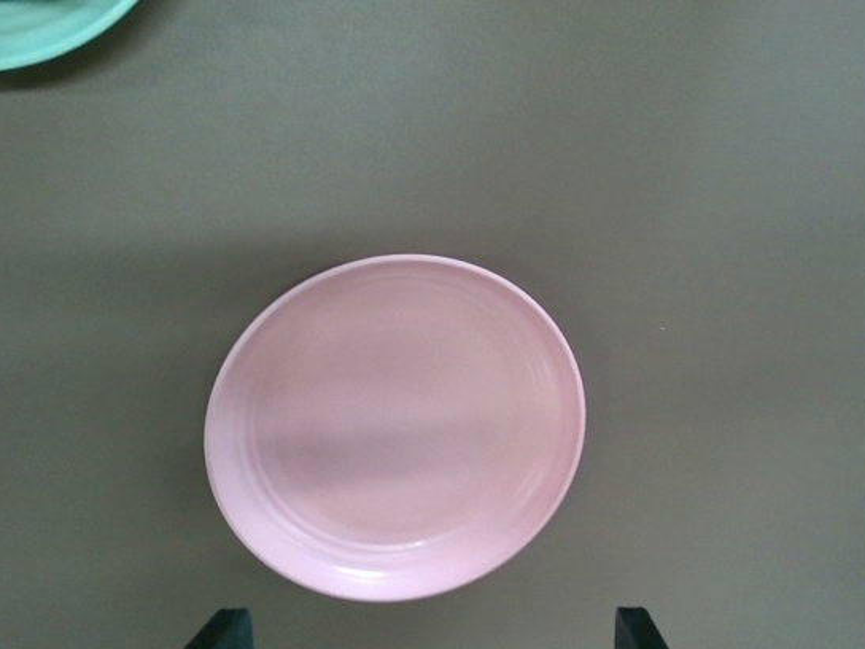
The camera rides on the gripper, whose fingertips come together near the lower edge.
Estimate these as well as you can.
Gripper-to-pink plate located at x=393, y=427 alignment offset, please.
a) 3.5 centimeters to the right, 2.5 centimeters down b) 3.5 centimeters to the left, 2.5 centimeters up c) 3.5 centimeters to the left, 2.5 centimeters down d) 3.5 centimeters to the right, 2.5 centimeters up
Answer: b
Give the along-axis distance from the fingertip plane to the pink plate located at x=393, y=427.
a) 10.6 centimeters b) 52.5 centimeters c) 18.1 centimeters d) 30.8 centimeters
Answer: c
